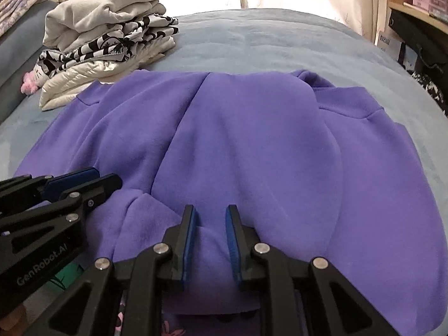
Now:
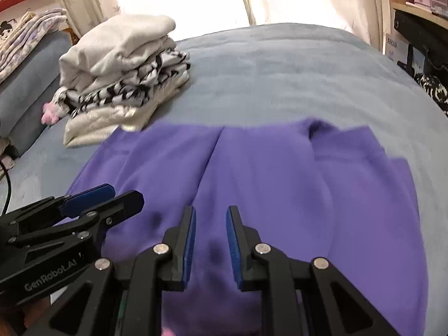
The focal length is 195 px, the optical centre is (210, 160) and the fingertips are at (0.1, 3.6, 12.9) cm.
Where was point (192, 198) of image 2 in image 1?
[169, 141]
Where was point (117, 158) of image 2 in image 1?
[88, 109]
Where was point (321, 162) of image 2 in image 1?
[322, 111]
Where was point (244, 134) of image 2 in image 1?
[233, 80]
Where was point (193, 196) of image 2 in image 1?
[170, 138]
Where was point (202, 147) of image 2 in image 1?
[183, 88]
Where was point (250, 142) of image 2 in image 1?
[241, 88]
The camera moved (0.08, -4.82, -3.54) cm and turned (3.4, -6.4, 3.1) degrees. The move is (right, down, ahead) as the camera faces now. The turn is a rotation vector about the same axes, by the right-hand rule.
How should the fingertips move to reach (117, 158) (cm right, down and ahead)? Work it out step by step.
Same point in image 1: (88, 109)
Lens distortion: too large to triangulate
Depth ≈ 30.3 cm
Right of the camera ≈ -15.8 cm
Down from the camera ≈ -0.4 cm
From the fingertips = (right, down, depth) - fingertips = (-15.8, -0.4, 30.3) - (0.1, 3.6, 12.9) = (-15.9, -4.0, 17.4) cm
Between the fingers? no
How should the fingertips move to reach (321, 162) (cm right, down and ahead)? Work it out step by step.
Same point in image 1: (322, 111)
Lens distortion: too large to triangulate
Depth ≈ 20.9 cm
Right of the camera ≈ 13.4 cm
Down from the camera ≈ 0.2 cm
From the fingertips = (right, down, depth) - fingertips = (13.4, 0.2, 20.9) - (0.1, 3.6, 12.9) = (13.3, -3.4, 8.0) cm
Between the fingers? no
